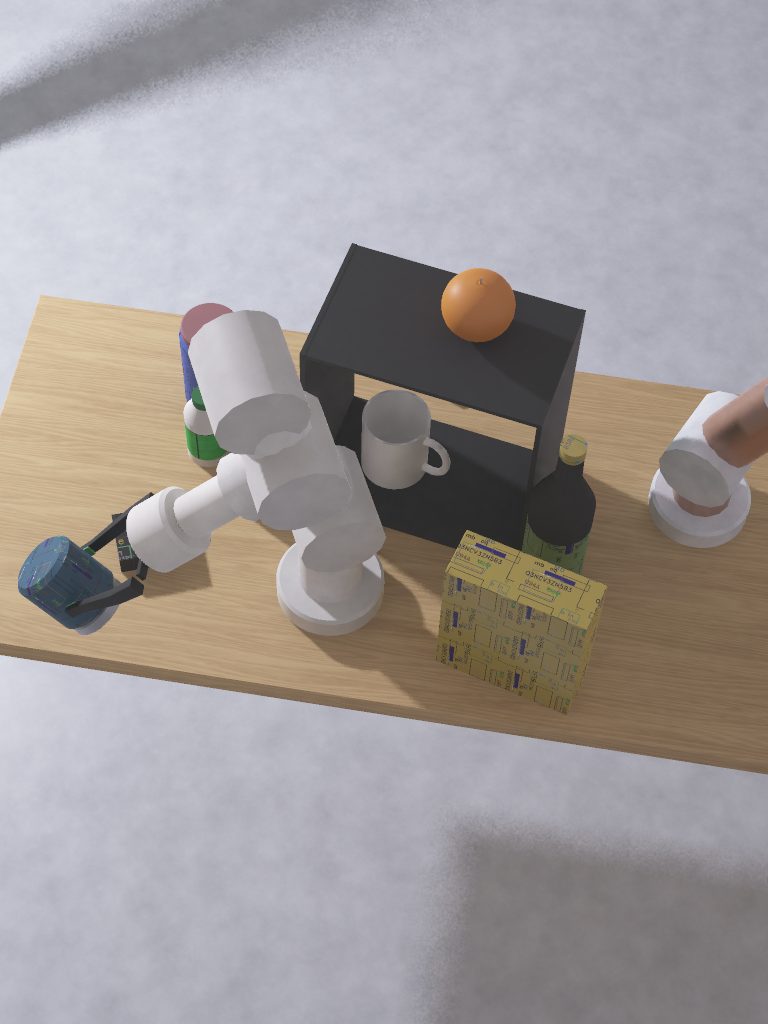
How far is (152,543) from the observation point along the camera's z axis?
6.684 ft

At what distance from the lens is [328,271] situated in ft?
11.436

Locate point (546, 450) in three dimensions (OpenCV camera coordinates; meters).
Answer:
(0.191, -0.072, 2.238)

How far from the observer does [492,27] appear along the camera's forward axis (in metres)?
3.834

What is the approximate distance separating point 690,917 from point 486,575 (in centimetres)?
96.6

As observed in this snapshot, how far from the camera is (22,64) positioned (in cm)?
374.8

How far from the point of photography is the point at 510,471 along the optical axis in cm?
243.1

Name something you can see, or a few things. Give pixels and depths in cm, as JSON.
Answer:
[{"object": "bottle", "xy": [562, 510], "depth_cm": 216.0}, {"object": "box", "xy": [518, 621], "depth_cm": 212.7}]

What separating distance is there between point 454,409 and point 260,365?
2.113 ft

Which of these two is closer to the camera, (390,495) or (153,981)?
(390,495)

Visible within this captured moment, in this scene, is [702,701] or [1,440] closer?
[702,701]

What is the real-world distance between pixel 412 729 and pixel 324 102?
4.461 ft

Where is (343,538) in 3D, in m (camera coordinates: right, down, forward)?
(-0.046, 0.030, 2.136)

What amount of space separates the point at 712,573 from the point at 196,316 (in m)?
0.718

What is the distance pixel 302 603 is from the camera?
2287 mm

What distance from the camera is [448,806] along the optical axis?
2.925 m

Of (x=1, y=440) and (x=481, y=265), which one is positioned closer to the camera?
(x=1, y=440)

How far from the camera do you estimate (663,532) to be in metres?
2.389
